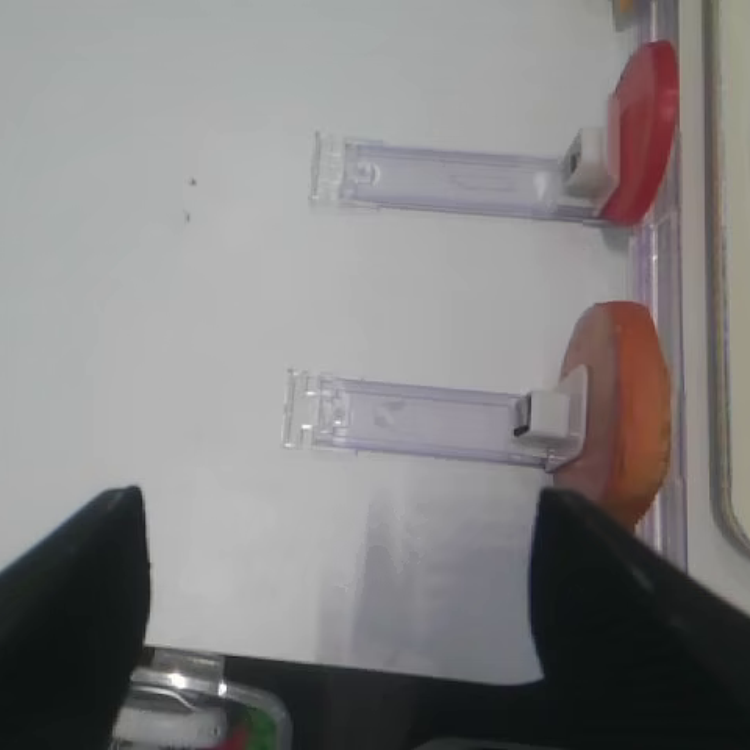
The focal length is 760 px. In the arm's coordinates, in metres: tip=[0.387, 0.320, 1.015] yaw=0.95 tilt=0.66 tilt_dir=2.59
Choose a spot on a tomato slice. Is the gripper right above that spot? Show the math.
Tomato slice: at (638, 132)
Where the gripper would land: (358, 547)
Offset right in the picture ≈ 0.126 m
Offset up in the picture ≈ 0.175 m
Picture right, in the arm's axes = (cos(yaw), sin(yaw)) = (cos(0.95), sin(0.95)) = (0.582, 0.813)
Picture up, in the arm's axes = (-sin(yaw), cos(yaw)) = (-0.813, 0.582)
Move = offset right × picture right + offset up × picture up = 0.126 × (0.582, 0.813) + 0.175 × (-0.813, 0.582) = (-0.069, 0.204) m
New position = tip + move = (0.387, 0.320) + (-0.069, 0.204) = (0.318, 0.524) m
Length of the move = √((-0.069)² + 0.204²) = 0.215 m
Lined up (within 0.02 m)? 0.215 ≥ 0.02, so no
